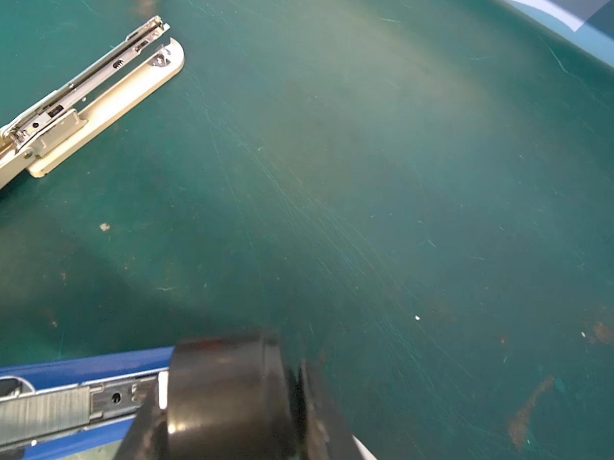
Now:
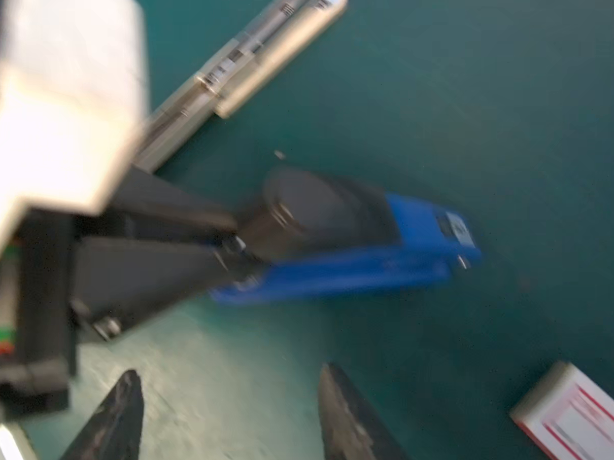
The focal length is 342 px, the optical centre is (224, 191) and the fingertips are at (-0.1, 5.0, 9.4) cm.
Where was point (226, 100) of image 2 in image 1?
[40, 158]
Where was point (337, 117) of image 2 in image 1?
[167, 186]
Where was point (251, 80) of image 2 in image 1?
[73, 137]
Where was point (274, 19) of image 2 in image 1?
[103, 72]
